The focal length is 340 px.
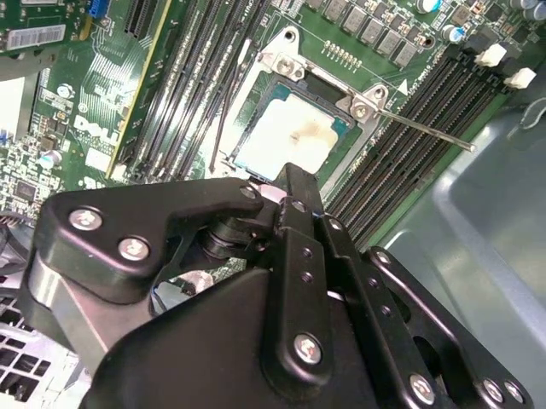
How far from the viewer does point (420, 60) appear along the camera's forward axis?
0.570 ft

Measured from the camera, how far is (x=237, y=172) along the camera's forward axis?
20.2cm

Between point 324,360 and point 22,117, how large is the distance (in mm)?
208

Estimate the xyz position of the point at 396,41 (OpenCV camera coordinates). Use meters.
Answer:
(0.061, -0.079, 0.163)

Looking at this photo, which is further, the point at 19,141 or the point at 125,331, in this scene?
the point at 19,141

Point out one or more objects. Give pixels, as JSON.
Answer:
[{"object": "thin lever", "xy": [426, 130]}]

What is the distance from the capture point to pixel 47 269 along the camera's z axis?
6.7cm

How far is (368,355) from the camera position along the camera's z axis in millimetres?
75

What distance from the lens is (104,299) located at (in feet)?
0.217

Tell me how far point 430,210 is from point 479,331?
3.15 inches

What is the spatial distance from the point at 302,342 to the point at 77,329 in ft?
0.140

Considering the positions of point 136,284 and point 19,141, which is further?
point 19,141

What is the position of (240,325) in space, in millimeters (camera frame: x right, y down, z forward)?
(-6, 25, 69)

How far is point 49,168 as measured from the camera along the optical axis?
0.654ft

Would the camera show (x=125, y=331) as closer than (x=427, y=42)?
Yes

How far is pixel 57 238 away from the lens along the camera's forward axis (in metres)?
0.063

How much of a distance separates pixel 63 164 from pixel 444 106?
0.744 feet

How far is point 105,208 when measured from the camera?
0.074 m
